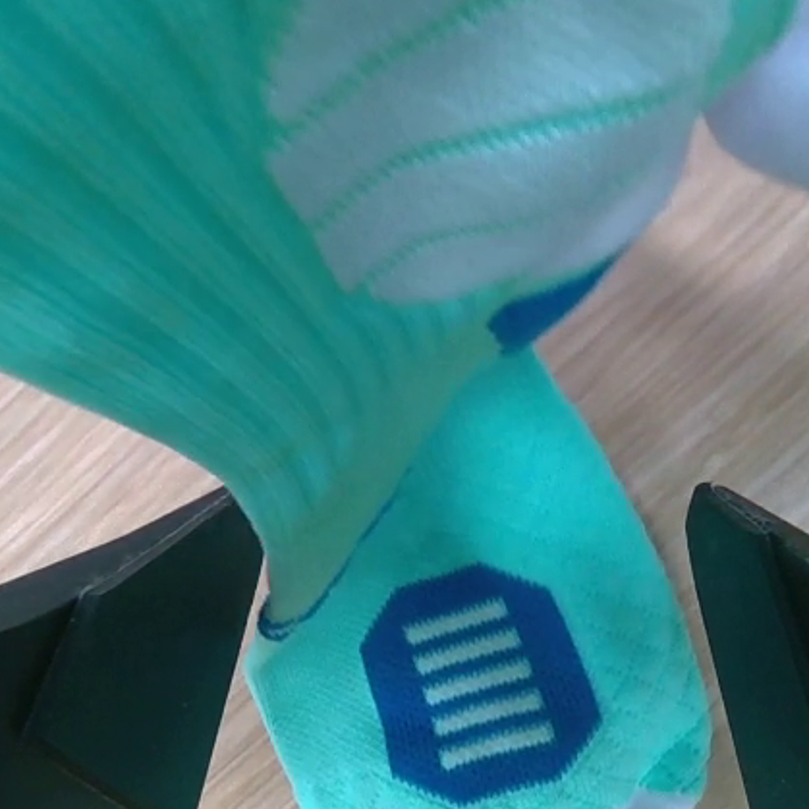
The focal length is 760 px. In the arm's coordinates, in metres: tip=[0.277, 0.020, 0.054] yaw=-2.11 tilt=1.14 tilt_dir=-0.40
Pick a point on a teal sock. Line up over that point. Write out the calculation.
Teal sock: pixel (483, 709)
Where the gripper would land: (505, 524)
Offset right in the picture ≈ -0.004 m
Offset up in the picture ≈ -0.038 m
Picture right, in the arm's axes = (cos(yaw), sin(yaw)) = (cos(-2.11), sin(-2.11)) = (-0.513, -0.858)
Picture up, in the arm's axes = (-sin(yaw), cos(yaw)) = (0.858, -0.513)
Move = offset right · picture right + offset up · picture up = -0.004 · (-0.513, -0.858) + (-0.038) · (0.858, -0.513) = (-0.031, 0.023) m
Goal = tip + move = (0.277, 0.020) + (-0.031, 0.023) = (0.246, 0.043) m
Length of the move = √((-0.031)² + 0.023²) = 0.039 m
Already lined up (within 0.02 m)? 0.039 ≥ 0.02, so no
